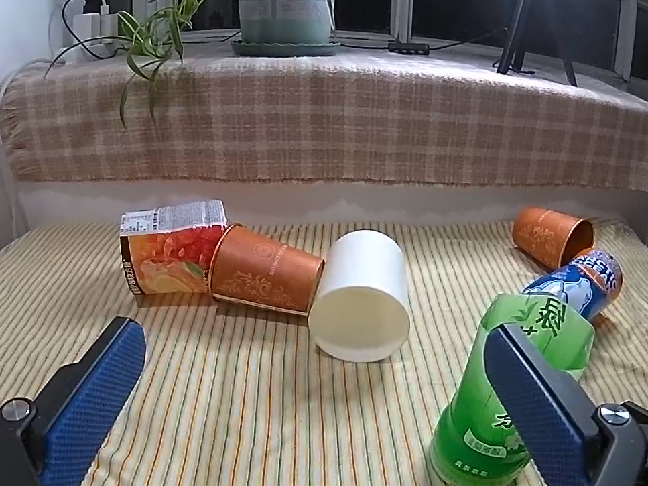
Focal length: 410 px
**Question:** From the camera's view, is the claim 'the white cup at (362, 295) is not left of the fruit-print cup at (168, 253)' mistaken?
**Answer:** No

**Question:** Counting items across the picture from one side, which side, right or left, should you count from for the potted plant at (285, 5) to be counted before the blue Arctic Ocean cup at (579, 283)?
**Answer:** Left

**Question:** Mirror this picture across its vertical midline: is the green cup at (469, 423) now right or left of centre?
**Answer:** Left

**Question:** To touch the plaid-covered ledge at (328, 119), would the camera have to travel farther than the blue Arctic Ocean cup at (579, 283) is from it?
**Answer:** Yes

**Question:** If this photo were turned upside down, which would then appear lower in it: the fruit-print cup at (168, 253) or the potted plant at (285, 5)?
**Answer:** The potted plant

**Question:** Which side, right or left, should the arm veer to deliberately nudge the blue Arctic Ocean cup at (579, 283)?
**Answer:** Right

